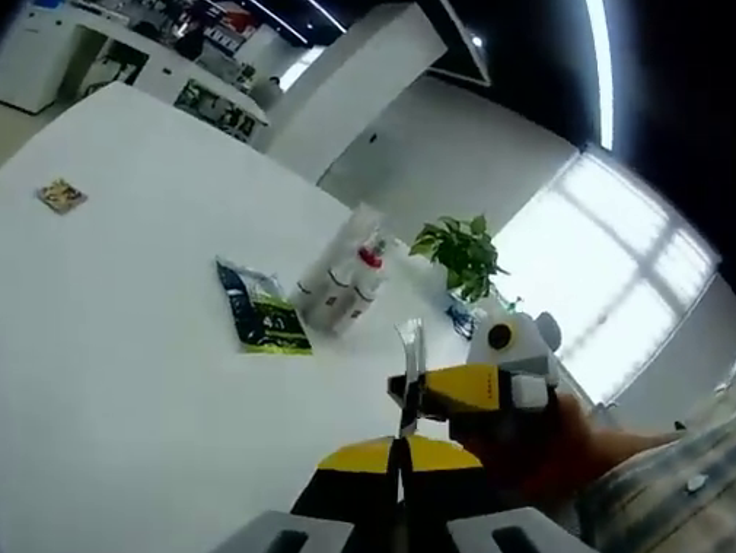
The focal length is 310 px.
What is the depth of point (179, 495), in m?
0.138
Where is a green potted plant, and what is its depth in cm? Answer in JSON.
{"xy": [458, 244], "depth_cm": 116.6}
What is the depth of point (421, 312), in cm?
95.6
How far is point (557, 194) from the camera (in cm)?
237.5
